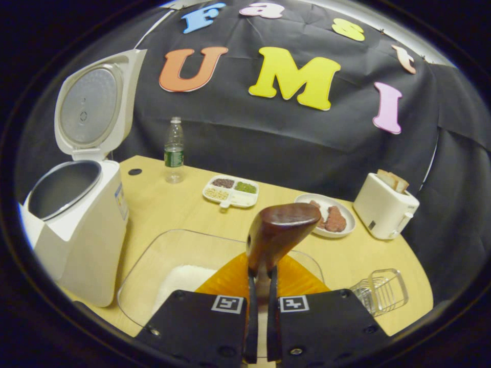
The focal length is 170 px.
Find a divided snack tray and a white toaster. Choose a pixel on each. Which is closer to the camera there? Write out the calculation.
Divided snack tray: at (230, 191), depth ≈ 47.6 cm
White toaster: at (385, 204), depth ≈ 36.9 cm
Depths: 36.9 < 47.6
Closer to the camera: white toaster
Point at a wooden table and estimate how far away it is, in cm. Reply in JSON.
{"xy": [160, 204], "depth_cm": 36.0}
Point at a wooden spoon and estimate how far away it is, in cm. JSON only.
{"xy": [282, 225], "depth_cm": 7.3}
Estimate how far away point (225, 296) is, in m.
0.065
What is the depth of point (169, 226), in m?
0.303
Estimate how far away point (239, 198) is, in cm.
45.5
